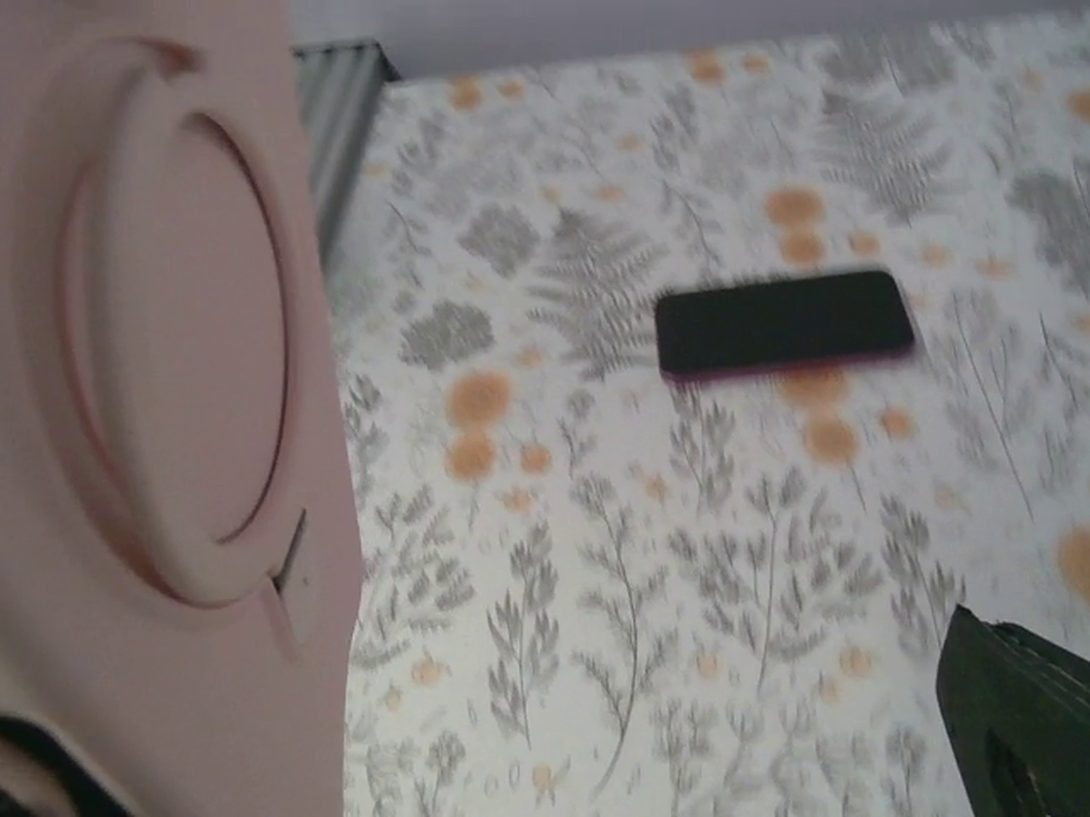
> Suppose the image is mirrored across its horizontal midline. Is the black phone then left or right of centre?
right
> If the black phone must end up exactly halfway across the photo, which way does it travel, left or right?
left
